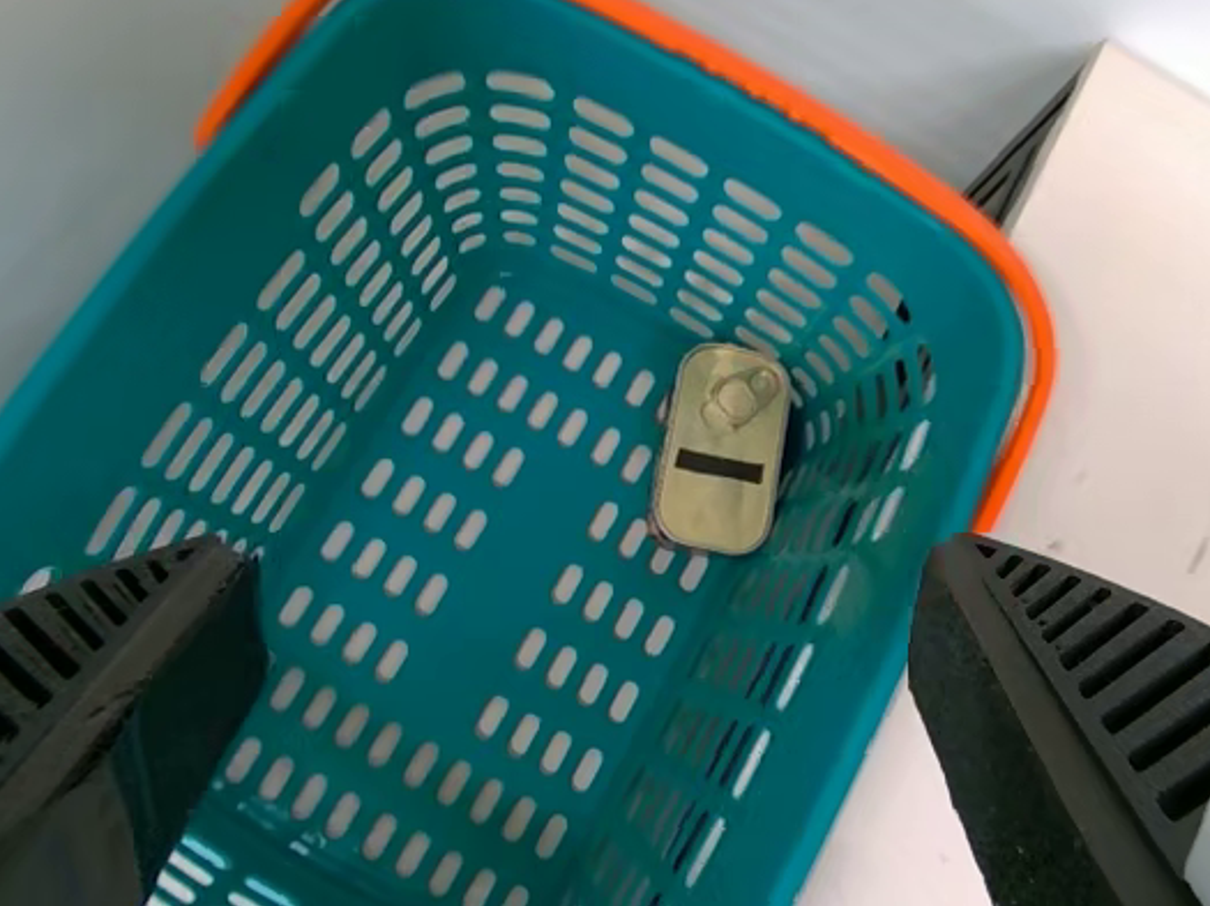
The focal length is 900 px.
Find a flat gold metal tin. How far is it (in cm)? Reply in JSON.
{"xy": [722, 453], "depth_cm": 43.3}
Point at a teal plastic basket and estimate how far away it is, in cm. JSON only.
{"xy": [964, 346], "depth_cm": 32.3}
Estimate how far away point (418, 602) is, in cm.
44.5
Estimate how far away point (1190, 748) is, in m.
0.076
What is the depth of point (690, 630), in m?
0.459
